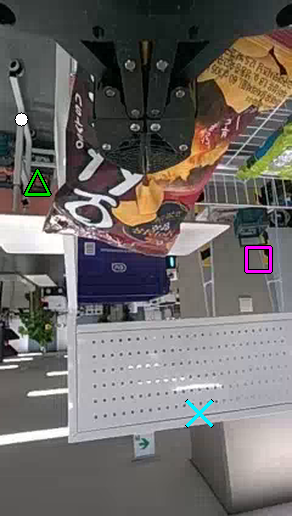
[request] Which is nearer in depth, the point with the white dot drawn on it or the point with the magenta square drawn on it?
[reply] The point with the white dot drawn on it
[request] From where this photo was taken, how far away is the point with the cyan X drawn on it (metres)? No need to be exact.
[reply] 0.5 metres
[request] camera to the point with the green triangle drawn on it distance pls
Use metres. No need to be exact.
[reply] 1.9 metres
